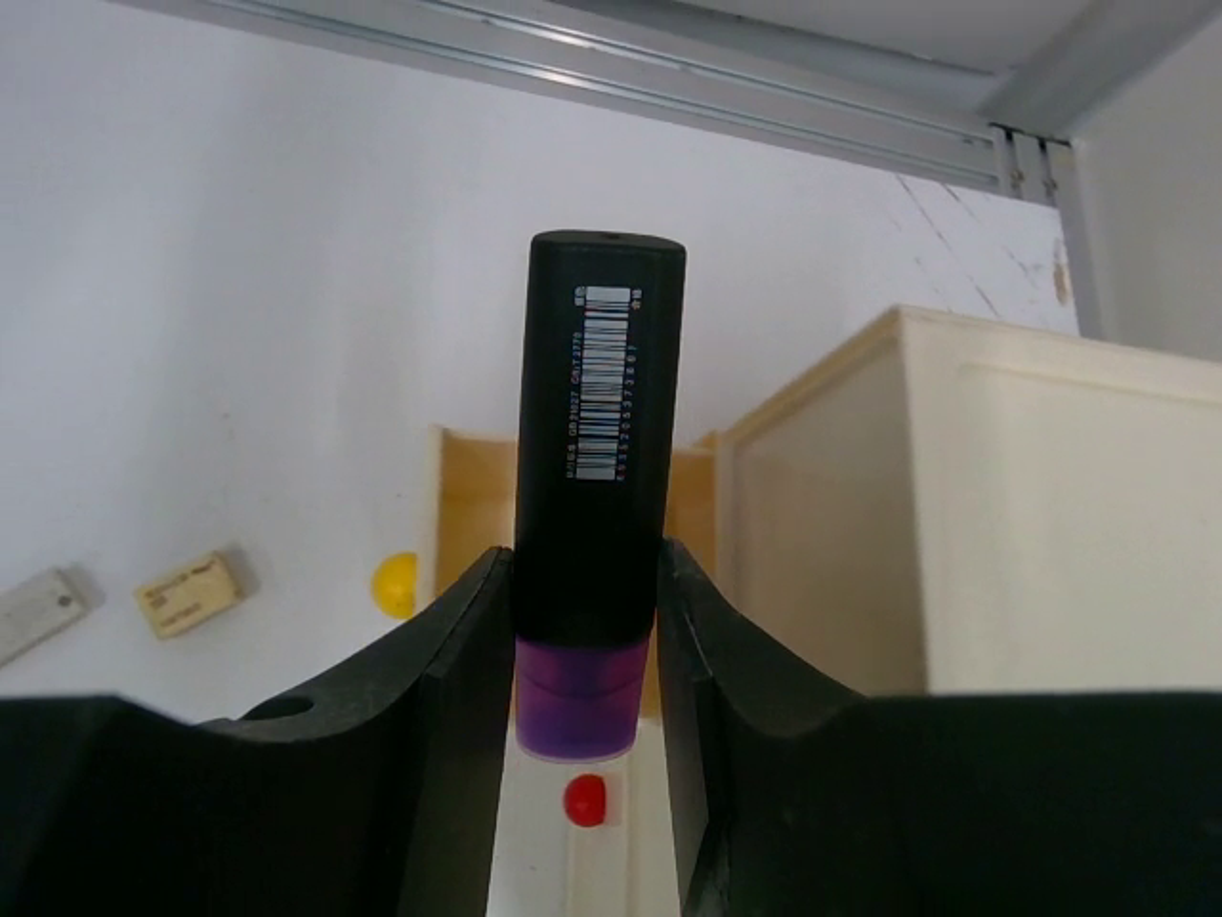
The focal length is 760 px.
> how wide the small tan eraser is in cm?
2.2 cm
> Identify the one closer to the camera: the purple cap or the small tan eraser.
the purple cap
